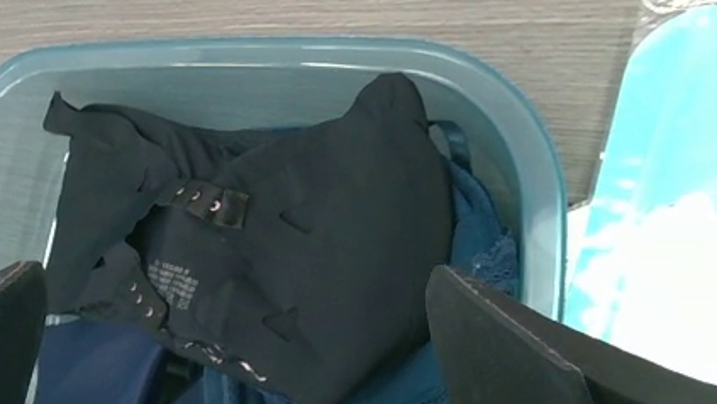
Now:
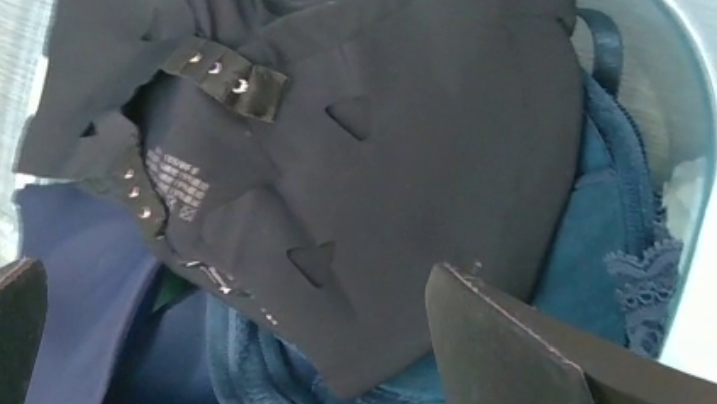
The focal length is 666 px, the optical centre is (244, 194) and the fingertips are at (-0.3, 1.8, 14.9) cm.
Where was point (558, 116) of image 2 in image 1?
[433, 189]
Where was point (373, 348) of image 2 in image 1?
[334, 375]
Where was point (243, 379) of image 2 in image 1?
out of view
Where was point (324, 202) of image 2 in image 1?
[285, 280]
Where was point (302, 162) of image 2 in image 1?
[266, 254]
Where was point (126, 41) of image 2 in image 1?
[125, 194]
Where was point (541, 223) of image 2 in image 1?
[438, 259]
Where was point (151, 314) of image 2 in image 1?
out of view
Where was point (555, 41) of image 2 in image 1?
[419, 139]
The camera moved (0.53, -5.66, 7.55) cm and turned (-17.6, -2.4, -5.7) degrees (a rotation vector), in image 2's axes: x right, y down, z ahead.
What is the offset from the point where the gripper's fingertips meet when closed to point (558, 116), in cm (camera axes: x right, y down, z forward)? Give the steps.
Same point in image 1: (433, 189)
Lens distortion: small
With the camera's turn undone = (433, 189) rotated by (17.6, 2.4, 5.7) degrees = (484, -2)
Parallax in y = -2 - 116 = -118 px
Pixels from centre = -2 - 194 = -196 px
Depth = (focal length × move down - pixels from centre × move ahead) / parallax = (666 × (-5.66) - (-196) × 7.55) / (-118) = (-3769.56 - (-1479.8)) / (-118) = -2289.76 / (-118) = 19.4 cm
Right of the camera = (x - centre x) × depth / focal length = (558 - 244) × 19.4 / 666 = 9.1 cm
Down from the camera = (y - centre y) × depth / focal length = (116 - 194) × 19.4 / 666 = -2.3 cm
Offset = (right, down, depth) - fingertips = (9.1, -2.3, 19.4) - (-0.3, 1.8, 14.9) = (9.4, -4.1, 4.5) cm
Is that point where the fingertips would close? no
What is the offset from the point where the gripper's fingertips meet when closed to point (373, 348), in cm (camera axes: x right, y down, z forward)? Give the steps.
Same point in image 1: (334, 375)
Lens distortion: small
With the camera's turn undone = (334, 375) rotated by (17.6, 2.4, 5.7) degrees = (351, 176)
Parallax in y = 176 - 348 = -172 px
Pixels from centre = 176 - 194 = -18 px
Depth = (focal length × move down - pixels from centre × move ahead) / parallax = (666 × (-5.66) - (-18) × 7.55) / (-172) = (-3769.56 - (-135.9)) / (-172) = -3633.66 / (-172) = 21.1 cm
Right of the camera = (x - centre x) × depth / focal length = (373 - 244) × 21.1 / 666 = 4.1 cm
Down from the camera = (y - centre y) × depth / focal length = (348 - 194) × 21.1 / 666 = 4.9 cm
Offset = (right, down, depth) - fingertips = (4.1, 4.9, 21.1) - (-0.3, 1.8, 14.9) = (4.4, 3.1, 6.2) cm
Is that point where the fingertips would close? no
